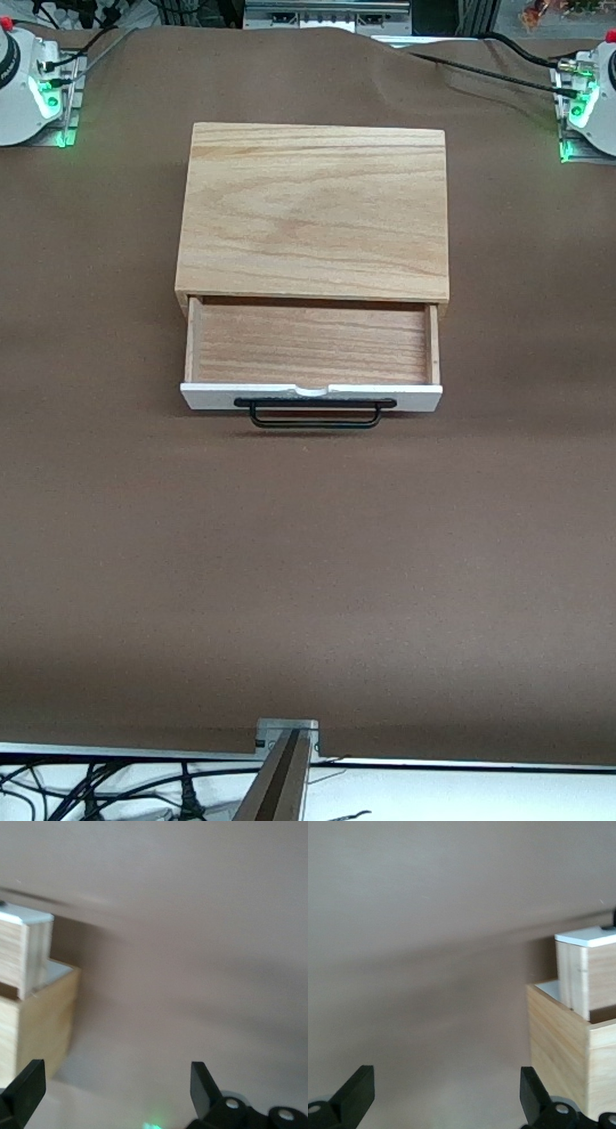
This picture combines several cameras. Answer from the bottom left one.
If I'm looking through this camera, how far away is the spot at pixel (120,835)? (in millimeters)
437 mm.

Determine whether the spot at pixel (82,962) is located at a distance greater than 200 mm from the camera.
Yes.

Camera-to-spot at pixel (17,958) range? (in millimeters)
411 mm.

